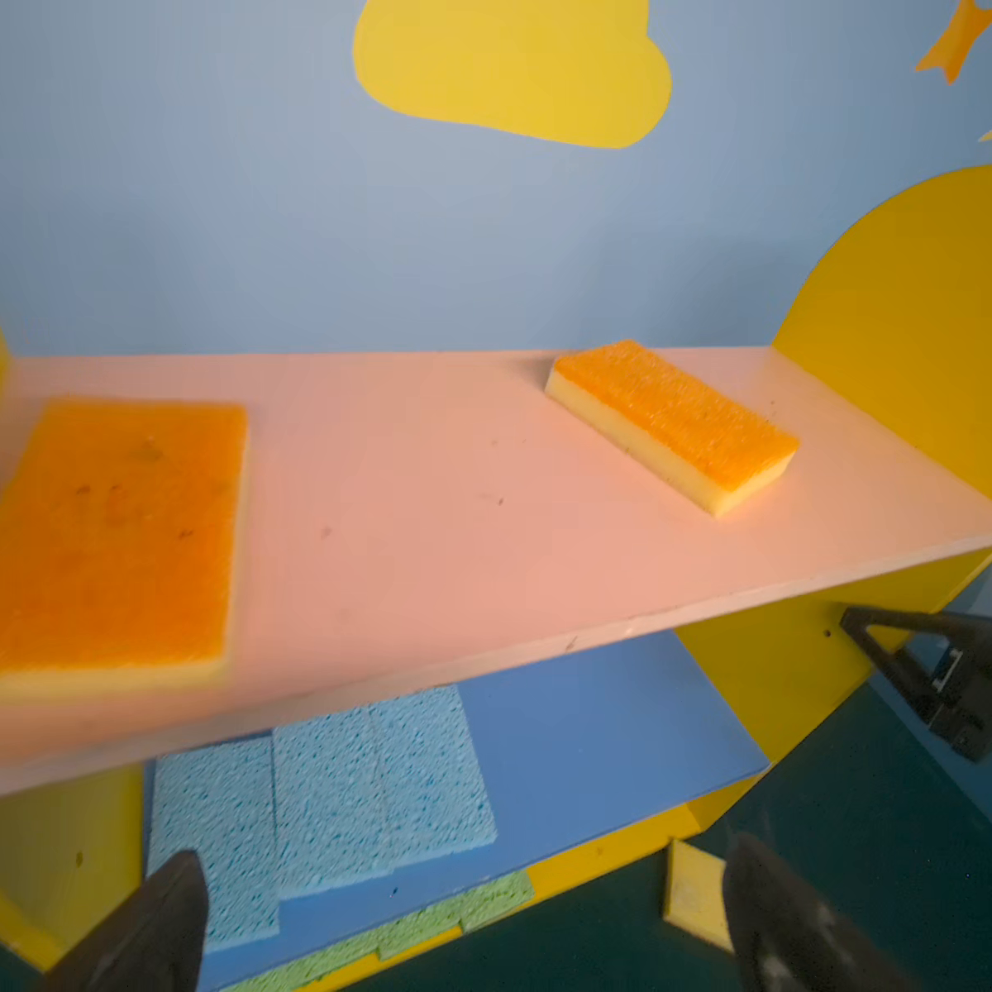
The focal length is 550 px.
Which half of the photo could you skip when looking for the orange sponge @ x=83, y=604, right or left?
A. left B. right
B.
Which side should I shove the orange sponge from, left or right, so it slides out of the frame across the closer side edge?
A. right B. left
A.
